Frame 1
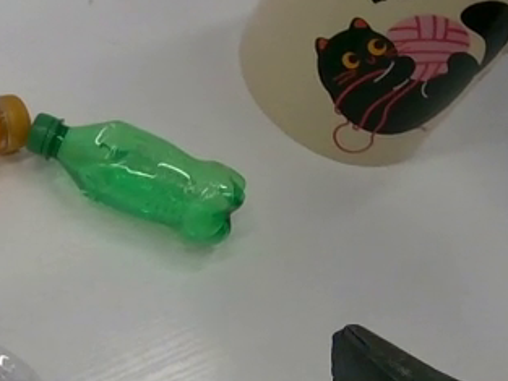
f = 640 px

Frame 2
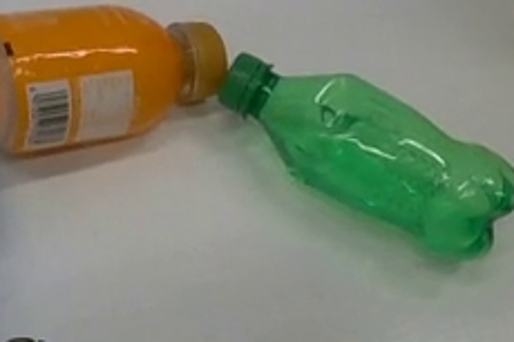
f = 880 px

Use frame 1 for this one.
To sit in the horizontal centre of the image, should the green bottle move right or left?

right

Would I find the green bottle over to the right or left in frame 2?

right

